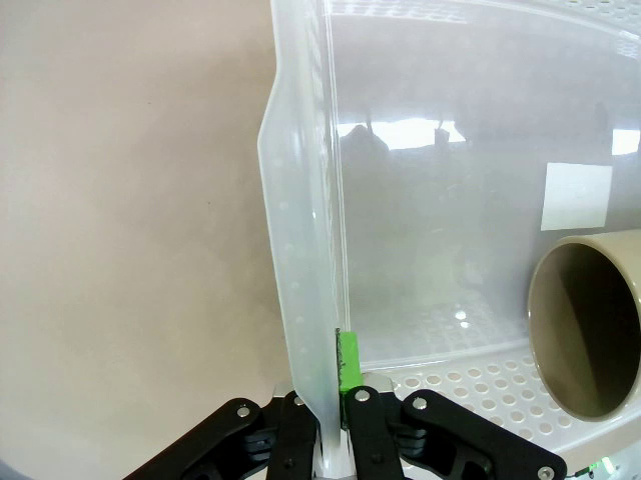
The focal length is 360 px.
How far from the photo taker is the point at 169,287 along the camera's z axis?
0.614 ft

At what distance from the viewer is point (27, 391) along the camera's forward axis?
20.5cm

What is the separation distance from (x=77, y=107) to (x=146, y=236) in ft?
0.26

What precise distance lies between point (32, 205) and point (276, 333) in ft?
0.53

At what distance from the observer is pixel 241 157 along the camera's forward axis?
0.17 metres

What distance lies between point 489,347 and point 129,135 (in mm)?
236

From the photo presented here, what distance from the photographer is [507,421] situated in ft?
0.54

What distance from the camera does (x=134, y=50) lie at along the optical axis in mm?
143

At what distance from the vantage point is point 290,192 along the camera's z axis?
0.273ft

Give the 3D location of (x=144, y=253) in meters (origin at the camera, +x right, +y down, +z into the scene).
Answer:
(-0.089, 0.003, 0.179)

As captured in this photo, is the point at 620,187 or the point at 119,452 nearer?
the point at 620,187

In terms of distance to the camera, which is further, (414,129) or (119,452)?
(119,452)

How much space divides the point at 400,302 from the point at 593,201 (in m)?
0.14

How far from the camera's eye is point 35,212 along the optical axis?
0.539ft

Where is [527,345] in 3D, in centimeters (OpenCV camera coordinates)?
(14.2, 6.5, 20.5)

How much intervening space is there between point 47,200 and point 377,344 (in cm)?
20.4

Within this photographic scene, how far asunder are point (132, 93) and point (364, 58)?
111 millimetres

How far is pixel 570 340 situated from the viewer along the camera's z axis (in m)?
0.17

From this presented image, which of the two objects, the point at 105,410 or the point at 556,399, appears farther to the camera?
the point at 105,410

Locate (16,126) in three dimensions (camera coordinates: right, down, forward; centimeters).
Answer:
(-16.6, -6.8, 14.6)

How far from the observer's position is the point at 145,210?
17.1 centimetres
